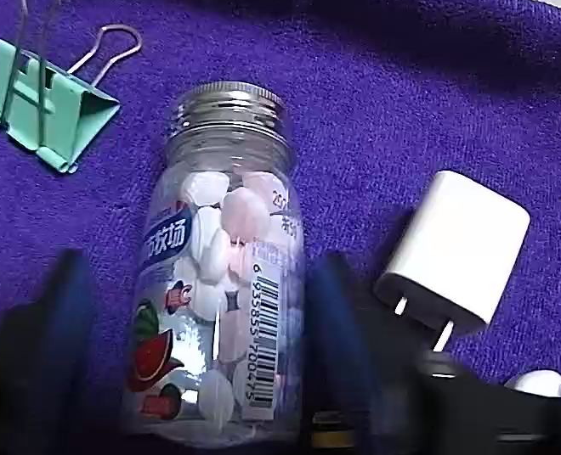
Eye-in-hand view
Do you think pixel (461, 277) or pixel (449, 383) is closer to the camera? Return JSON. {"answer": "pixel (449, 383)"}
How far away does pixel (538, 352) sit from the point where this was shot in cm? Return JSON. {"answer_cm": 12.6}
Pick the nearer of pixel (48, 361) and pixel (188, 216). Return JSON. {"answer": "pixel (48, 361)"}
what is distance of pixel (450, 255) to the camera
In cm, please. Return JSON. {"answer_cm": 11.0}
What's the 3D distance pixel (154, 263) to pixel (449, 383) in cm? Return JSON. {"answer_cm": 6.0}
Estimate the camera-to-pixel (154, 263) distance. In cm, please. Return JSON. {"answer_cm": 10.3}
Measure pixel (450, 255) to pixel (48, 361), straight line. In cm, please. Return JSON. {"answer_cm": 8.2}
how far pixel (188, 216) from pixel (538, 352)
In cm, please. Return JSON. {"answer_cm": 9.8}
